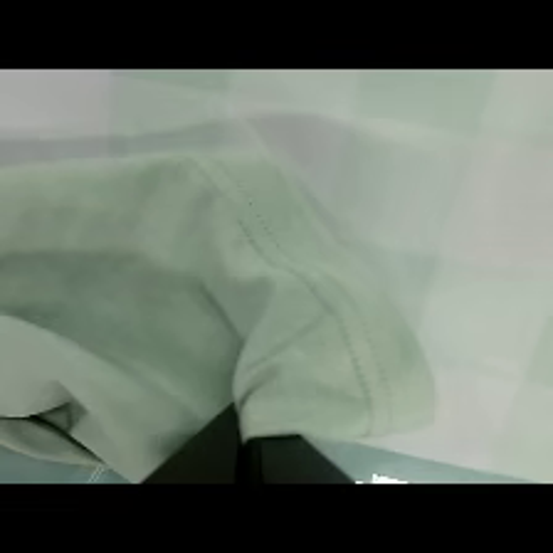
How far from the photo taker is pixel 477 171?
18.0cm

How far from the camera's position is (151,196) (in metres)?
0.19

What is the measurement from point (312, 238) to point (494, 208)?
0.194ft

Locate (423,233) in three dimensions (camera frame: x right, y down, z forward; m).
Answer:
(0.061, -0.025, 0.189)

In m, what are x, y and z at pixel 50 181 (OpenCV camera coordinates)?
(-0.066, -0.044, 0.197)

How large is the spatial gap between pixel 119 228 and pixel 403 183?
0.317ft

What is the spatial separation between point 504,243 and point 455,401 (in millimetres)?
61

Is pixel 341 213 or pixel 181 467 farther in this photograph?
pixel 341 213

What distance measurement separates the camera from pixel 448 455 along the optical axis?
21.9cm

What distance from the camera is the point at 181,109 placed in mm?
188

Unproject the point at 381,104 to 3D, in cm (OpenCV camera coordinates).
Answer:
(4.4, -6.4, 17.8)

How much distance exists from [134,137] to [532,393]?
0.17m

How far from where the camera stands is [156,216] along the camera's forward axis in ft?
0.63

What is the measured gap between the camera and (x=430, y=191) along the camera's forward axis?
0.604ft

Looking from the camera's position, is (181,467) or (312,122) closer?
(181,467)

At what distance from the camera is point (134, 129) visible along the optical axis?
19.3cm

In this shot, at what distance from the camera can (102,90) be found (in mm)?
190

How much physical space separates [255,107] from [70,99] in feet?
0.21

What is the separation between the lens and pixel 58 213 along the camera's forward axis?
0.648ft

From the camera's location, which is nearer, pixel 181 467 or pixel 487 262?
pixel 181 467

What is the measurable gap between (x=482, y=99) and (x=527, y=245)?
0.05 m
